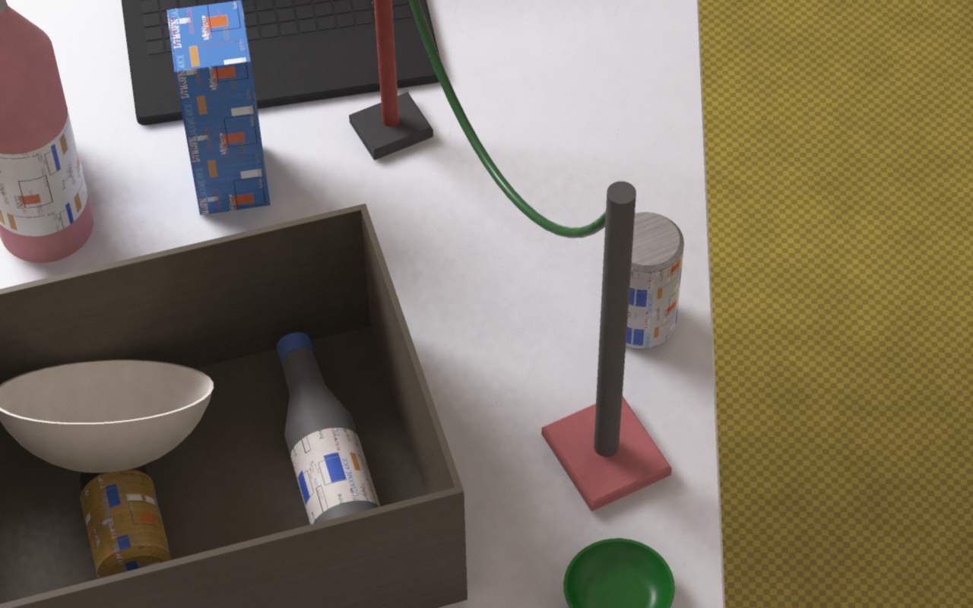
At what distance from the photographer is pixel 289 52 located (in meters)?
2.258

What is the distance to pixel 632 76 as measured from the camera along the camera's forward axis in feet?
7.387

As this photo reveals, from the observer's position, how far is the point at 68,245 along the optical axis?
2.113m

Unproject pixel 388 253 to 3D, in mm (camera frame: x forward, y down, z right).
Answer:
(2123, -47, -91)

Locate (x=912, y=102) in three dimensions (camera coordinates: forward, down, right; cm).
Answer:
(312.9, -27.5, 58.3)

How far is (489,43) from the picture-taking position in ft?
7.478

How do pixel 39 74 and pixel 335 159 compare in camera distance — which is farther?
pixel 335 159

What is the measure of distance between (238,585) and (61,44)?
0.733 metres

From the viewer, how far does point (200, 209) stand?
2144 mm

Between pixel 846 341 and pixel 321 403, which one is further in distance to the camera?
pixel 846 341

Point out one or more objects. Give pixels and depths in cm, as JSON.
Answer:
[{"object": "bowl", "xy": [104, 403], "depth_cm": 197.6}, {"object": "bottle", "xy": [322, 439], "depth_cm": 192.1}]

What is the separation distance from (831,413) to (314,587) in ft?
3.811

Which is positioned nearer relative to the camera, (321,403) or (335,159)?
(321,403)

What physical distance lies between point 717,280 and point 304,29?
0.863 m

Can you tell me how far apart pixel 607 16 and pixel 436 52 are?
359 millimetres

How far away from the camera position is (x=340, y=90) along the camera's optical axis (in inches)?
87.78

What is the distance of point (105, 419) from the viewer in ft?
6.457

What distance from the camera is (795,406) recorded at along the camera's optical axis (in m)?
2.833
